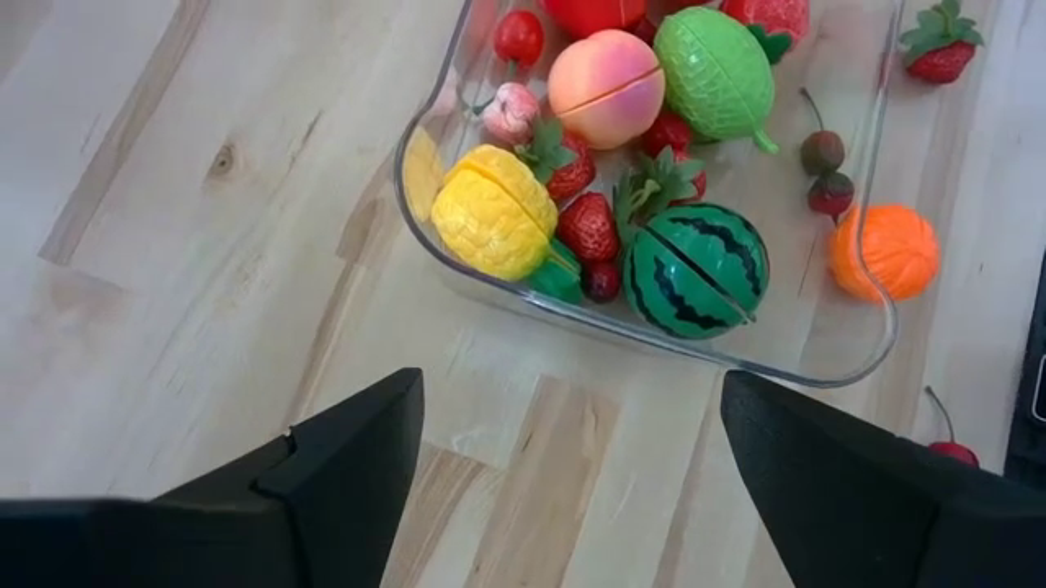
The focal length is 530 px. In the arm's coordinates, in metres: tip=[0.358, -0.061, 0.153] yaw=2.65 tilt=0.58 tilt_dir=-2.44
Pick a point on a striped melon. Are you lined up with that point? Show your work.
Striped melon: at (701, 271)
Spot straight below the gripper: (477, 396)
Gap right in the image: about 0.084 m
Gap up in the image: about 0.051 m
Image right, in the arm's axes = (cos(yaw), sin(yaw)) = (cos(2.65), sin(2.65)) = (-0.882, 0.472)
Image up, in the arm's axes = (-sin(yaw), cos(yaw)) = (-0.472, -0.882)
Move = gap right * image right + gap up * image up = 0.084 * (-0.882, 0.472) + 0.051 * (-0.472, -0.882) = (-0.098, -0.005) m
Goal = tip + move = (0.358, -0.061) + (-0.098, -0.005) = (0.260, -0.066) m
Length of the move = sqrt((-0.098)^2 + (-0.005)^2) = 0.098 m
Lined up (within 0.02 m)? 0.098 >= 0.02, so no
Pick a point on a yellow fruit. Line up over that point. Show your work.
Yellow fruit: at (492, 209)
Spot straight below the gripper: (477, 396)
Gap right in the image: about -0.003 m
Gap up in the image: about 0.073 m
Image right, in the arm's axes = (cos(yaw), sin(yaw)) = (cos(2.65), sin(2.65)) = (-0.882, 0.472)
Image up, in the arm's axes = (-sin(yaw), cos(yaw)) = (-0.472, -0.882)
Move = gap right * image right + gap up * image up = -0.003 * (-0.882, 0.472) + 0.073 * (-0.472, -0.882) = (-0.032, -0.066) m
Goal = tip + move = (0.358, -0.061) + (-0.032, -0.066) = (0.326, -0.127) m
Length of the move = sqrt((-0.032)^2 + (-0.066)^2) = 0.073 m
Lined up before the move (within 0.02 m)? 0.073 >= 0.02, so no
